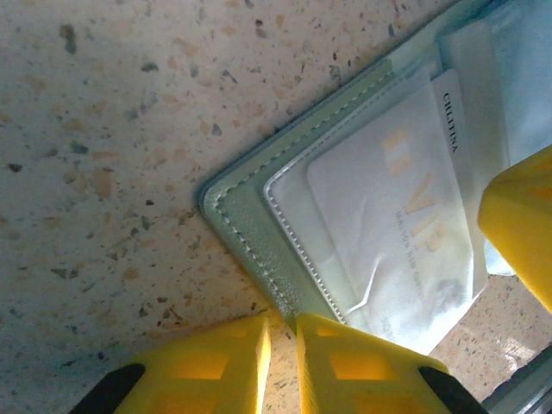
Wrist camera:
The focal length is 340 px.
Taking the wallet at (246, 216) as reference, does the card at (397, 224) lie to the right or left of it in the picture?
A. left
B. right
B
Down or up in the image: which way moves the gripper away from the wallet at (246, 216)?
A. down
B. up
A
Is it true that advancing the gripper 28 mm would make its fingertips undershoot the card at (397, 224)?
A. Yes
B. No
B
